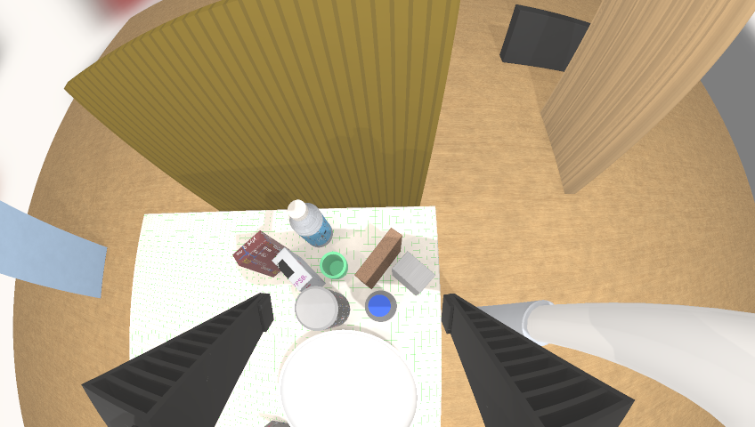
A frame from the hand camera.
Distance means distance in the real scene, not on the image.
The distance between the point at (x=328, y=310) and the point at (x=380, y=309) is 7.7 centimeters.
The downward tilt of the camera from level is 70°.
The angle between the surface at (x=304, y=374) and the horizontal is 20°.
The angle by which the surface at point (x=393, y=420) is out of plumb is 67°.
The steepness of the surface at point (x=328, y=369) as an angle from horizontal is 0°.
